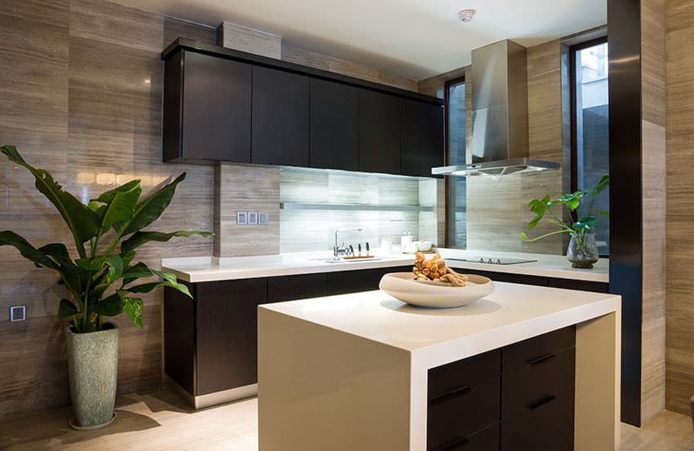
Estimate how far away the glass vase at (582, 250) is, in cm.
334.8
